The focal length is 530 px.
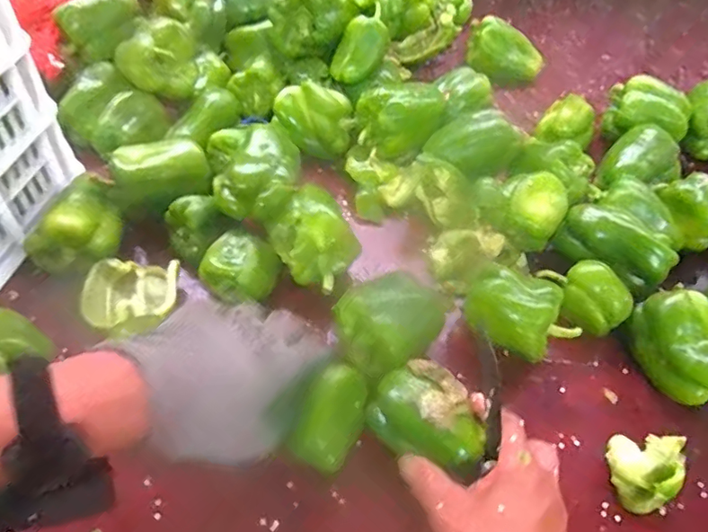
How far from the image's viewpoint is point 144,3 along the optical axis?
78.3 centimetres

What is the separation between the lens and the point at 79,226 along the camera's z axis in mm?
510

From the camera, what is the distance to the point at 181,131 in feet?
2.09

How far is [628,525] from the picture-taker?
43.9 cm

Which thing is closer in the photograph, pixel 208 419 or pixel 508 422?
pixel 208 419

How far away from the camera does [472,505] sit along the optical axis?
354mm

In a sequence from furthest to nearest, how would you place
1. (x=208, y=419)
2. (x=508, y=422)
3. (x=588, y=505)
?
(x=588, y=505)
(x=508, y=422)
(x=208, y=419)

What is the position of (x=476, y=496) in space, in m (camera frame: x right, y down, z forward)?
(0.083, 0.157, 0.361)

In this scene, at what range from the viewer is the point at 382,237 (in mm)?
645

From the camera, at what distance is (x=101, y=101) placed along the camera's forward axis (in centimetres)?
65.6

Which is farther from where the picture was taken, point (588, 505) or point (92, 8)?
point (92, 8)

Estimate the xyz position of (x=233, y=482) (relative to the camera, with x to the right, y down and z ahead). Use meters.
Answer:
(-0.099, 0.177, 0.435)

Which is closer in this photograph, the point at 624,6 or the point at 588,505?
the point at 588,505

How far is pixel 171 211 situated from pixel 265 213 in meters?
0.10

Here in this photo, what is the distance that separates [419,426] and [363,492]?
0.08 meters

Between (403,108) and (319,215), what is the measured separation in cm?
20.9

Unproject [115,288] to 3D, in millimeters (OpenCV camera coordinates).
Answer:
(-236, 23, 525)

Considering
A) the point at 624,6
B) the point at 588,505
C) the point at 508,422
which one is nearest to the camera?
the point at 508,422

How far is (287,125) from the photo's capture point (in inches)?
26.51

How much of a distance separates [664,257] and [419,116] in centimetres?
31.6

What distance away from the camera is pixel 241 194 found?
1.722 feet

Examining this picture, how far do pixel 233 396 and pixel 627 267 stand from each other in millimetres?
411

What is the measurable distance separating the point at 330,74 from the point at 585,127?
1.126 ft
